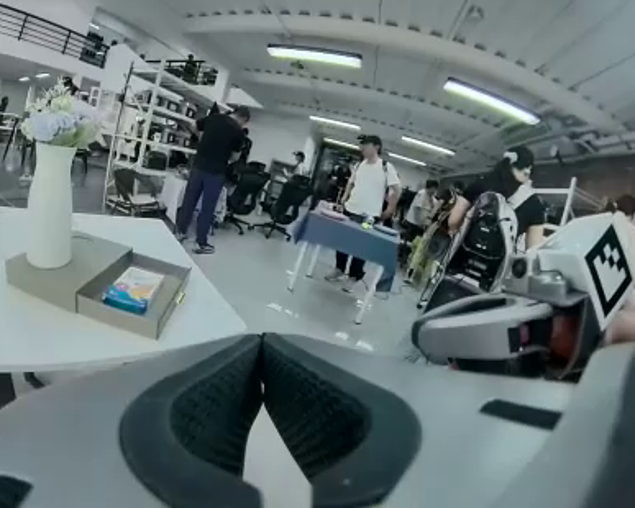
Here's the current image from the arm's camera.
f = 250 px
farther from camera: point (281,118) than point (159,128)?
Yes.
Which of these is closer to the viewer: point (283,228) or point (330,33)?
point (330,33)
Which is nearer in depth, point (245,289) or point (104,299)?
point (104,299)
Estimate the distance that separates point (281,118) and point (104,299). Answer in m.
5.29
